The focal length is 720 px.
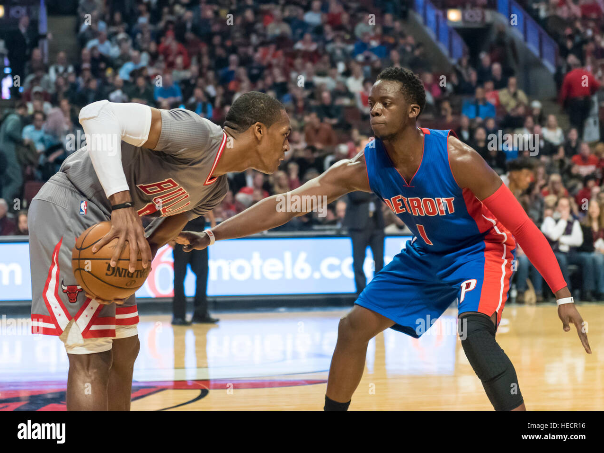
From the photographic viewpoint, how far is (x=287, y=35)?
1405 cm

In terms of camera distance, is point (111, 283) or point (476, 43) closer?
point (111, 283)

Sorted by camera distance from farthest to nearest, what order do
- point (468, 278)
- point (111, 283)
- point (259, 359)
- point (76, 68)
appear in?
point (76, 68), point (259, 359), point (468, 278), point (111, 283)

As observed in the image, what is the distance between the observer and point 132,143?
9.44 feet

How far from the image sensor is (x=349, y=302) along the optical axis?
371 inches

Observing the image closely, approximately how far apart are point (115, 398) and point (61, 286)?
30.5 inches

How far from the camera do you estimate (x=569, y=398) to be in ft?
15.2

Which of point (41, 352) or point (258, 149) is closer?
point (258, 149)

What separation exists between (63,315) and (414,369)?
3.46 metres

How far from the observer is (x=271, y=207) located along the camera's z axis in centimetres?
363

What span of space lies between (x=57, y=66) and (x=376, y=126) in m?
10.2

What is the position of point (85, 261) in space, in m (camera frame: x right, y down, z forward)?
(-0.83, 0.13, 2.74)

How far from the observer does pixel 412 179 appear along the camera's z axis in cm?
330

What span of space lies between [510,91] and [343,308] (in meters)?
6.34

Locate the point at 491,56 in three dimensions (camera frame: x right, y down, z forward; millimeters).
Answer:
(3887, -3494, 14690)

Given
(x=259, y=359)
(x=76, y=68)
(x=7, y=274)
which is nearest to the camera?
(x=259, y=359)

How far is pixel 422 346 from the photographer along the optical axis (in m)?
6.88

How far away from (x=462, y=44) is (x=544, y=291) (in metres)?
7.18

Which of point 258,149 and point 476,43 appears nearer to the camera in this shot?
point 258,149

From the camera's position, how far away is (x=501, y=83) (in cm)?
1377

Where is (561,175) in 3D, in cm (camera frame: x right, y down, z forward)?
(429, -84, 1185)

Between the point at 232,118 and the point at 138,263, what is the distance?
0.82 metres

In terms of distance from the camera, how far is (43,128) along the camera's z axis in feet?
34.1
